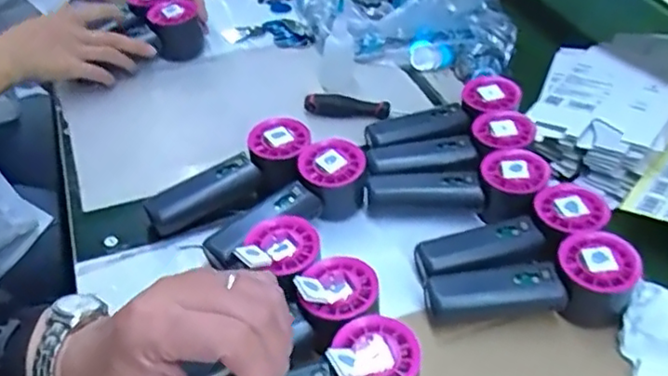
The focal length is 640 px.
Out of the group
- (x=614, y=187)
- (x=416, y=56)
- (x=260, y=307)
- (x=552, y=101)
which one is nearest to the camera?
(x=260, y=307)

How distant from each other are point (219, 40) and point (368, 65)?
7.69 inches

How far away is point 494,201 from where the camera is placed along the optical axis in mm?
556

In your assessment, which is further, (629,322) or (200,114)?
(200,114)

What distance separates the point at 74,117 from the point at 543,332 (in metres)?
0.504

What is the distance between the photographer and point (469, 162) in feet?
1.956

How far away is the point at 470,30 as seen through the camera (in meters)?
0.800

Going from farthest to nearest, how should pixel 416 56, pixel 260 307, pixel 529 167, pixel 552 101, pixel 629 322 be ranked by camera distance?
pixel 416 56
pixel 552 101
pixel 529 167
pixel 629 322
pixel 260 307

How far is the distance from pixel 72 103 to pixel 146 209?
0.205m

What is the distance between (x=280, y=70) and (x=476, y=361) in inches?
16.80

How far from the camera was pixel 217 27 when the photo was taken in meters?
0.830

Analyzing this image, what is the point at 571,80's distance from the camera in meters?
0.706

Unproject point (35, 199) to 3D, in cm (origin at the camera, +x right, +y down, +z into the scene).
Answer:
(-37.8, 1.5, 81.5)

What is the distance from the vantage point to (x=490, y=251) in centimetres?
52.2

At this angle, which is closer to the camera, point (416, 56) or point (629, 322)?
point (629, 322)

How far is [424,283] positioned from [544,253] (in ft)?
0.326

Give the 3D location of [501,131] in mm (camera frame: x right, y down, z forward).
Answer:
(157, -53, 601)

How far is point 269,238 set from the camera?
1.626 feet

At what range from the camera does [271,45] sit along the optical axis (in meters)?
0.806

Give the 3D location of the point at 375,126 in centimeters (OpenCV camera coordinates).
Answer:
(4.2, -6.3, 65.0)

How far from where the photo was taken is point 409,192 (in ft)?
1.899

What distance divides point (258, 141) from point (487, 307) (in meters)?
0.246

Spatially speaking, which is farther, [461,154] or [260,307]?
[461,154]
